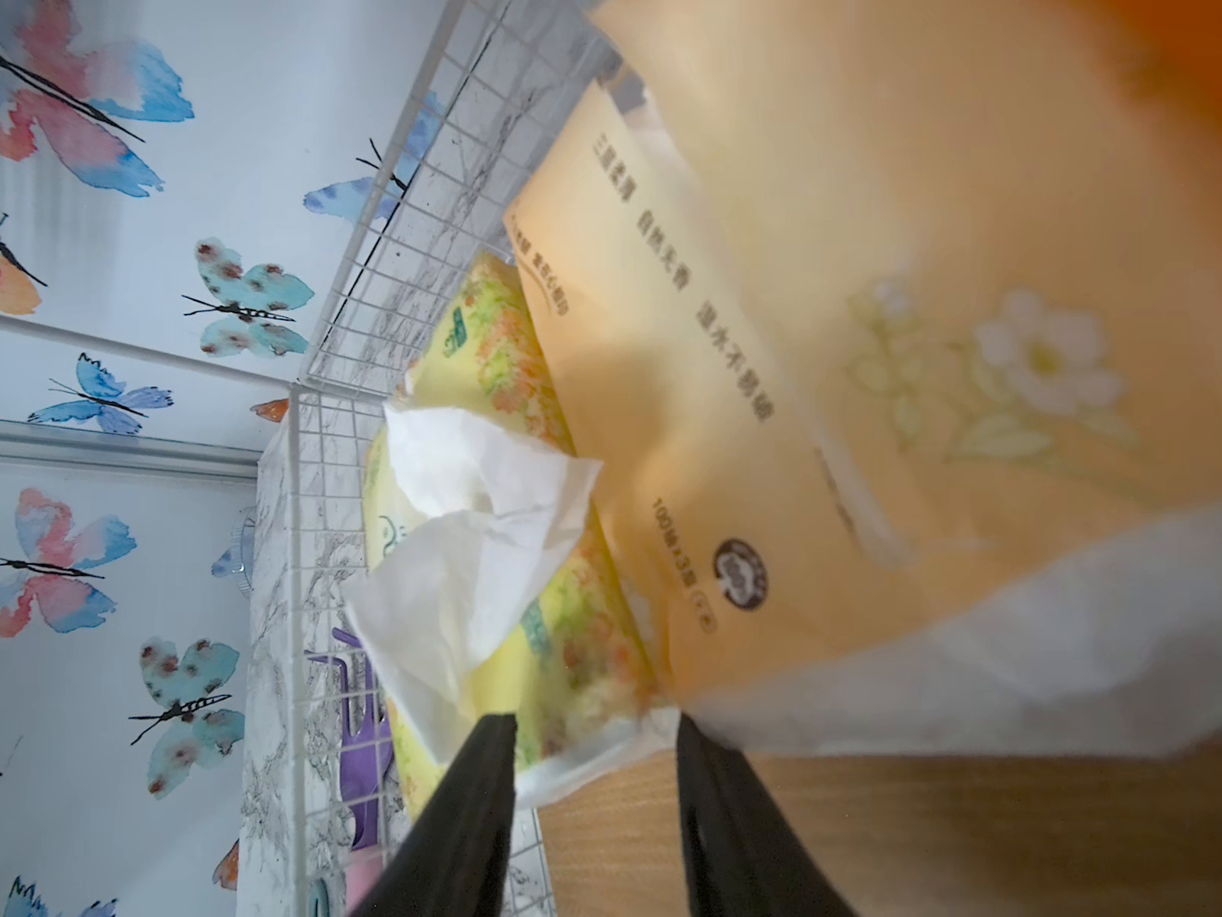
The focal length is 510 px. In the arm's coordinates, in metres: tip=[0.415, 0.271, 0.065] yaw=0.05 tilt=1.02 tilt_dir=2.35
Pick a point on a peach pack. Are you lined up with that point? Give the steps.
Peach pack: at (837, 356)
Going straight down, the gripper lands at: (585, 748)
Error right in the image: about 0.052 m
Error up in the image: about 0.056 m
Image right, in the arm's axes = (cos(yaw), sin(yaw)) = (cos(0.05), sin(0.05)) = (0.999, 0.050)
Image up, in the arm's axes = (-sin(yaw), cos(yaw)) = (-0.050, 0.999)
Move = error right * image right + error up * image up = 0.052 * (0.999, 0.050) + 0.056 * (-0.050, 0.999) = (0.049, 0.059) m
Goal = tip + move = (0.415, 0.271) + (0.049, 0.059) = (0.464, 0.330) m
Distance to move = sqrt(0.049^2 + 0.059^2) = 0.077 m
Lined up (within 0.02 m)? 0.077 >= 0.02, so no
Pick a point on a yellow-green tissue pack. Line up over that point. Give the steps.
Yellow-green tissue pack: at (559, 634)
Going straight down, the gripper lands at: (585, 748)
Error right in the image: about -0.004 m
Error up in the image: about 0.019 m
Image right, in the arm's axes = (cos(yaw), sin(yaw)) = (cos(0.05), sin(0.05)) = (0.999, 0.050)
Image up, in the arm's axes = (-sin(yaw), cos(yaw)) = (-0.050, 0.999)
Move = error right * image right + error up * image up = -0.004 * (0.999, 0.050) + 0.019 * (-0.050, 0.999) = (-0.005, 0.019) m
Goal = tip + move = (0.415, 0.271) + (-0.005, 0.019) = (0.410, 0.290) m
Distance to move = sqrt((-0.005)^2 + 0.019^2) = 0.01965 m
Already lined up (within 0.02 m)? 0.01965 < 0.02, so yes
